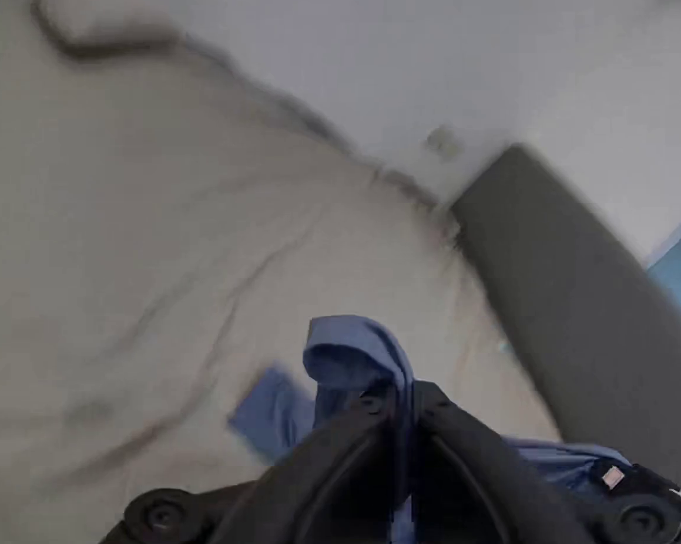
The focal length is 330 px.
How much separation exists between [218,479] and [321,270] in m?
0.449

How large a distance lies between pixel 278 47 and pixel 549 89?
1153 mm

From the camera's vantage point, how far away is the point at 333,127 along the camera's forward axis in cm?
123.4

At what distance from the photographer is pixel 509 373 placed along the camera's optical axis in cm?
90.8

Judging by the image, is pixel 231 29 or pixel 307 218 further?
pixel 231 29

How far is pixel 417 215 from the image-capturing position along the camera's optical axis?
4.442ft

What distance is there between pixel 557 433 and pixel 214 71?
5.153ft

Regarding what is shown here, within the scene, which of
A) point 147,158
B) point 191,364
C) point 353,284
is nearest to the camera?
point 191,364

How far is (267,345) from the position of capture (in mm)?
481

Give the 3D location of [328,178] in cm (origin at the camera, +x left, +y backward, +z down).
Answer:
(4.1, -100.6, -28.6)

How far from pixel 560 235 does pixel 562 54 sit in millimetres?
830

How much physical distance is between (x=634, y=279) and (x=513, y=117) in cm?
89.2

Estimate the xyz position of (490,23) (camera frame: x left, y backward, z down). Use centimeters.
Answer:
(-52.9, -93.1, -94.3)

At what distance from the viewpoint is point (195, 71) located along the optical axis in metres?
0.867

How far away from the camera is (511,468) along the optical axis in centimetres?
6.0

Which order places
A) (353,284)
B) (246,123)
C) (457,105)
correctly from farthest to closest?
(457,105)
(246,123)
(353,284)

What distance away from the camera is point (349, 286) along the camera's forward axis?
70.9cm

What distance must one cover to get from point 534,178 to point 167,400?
1.370 meters

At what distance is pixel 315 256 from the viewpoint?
2.308ft

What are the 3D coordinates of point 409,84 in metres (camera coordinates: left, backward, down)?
(-0.243, -1.120, -0.716)

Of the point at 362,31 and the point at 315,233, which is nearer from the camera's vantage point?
the point at 315,233

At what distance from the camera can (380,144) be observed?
4.252 feet
